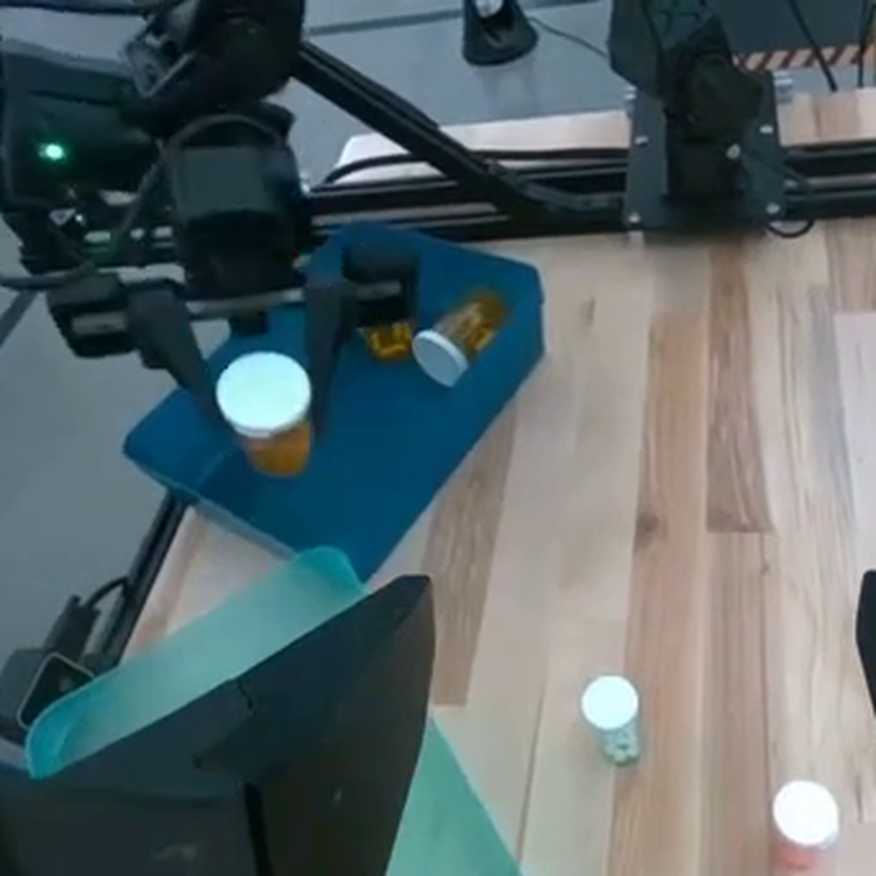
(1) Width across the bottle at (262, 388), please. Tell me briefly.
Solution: Looks like 1.6 in.
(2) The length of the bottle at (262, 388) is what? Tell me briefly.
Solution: It measures roughly 2.6 in.
